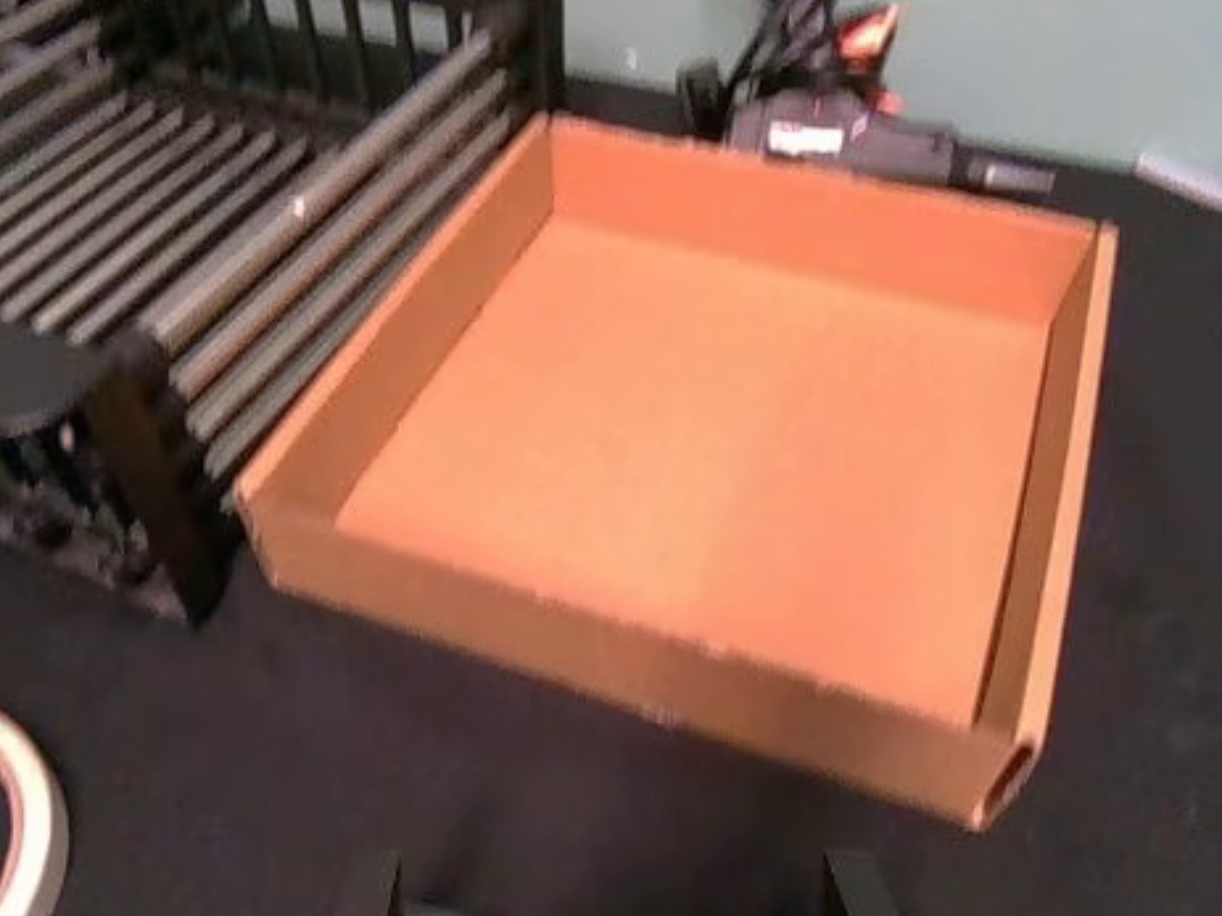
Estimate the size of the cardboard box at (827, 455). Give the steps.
Physical span ~ 20.2 cm
Edge pixels: (382, 304), (1074, 539)
Span in the image = sqrt((1074 - 382)**2 + (539 - 304)**2) = 731 px
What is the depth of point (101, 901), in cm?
23.8
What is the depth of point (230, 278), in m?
0.262
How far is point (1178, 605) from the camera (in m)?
0.285
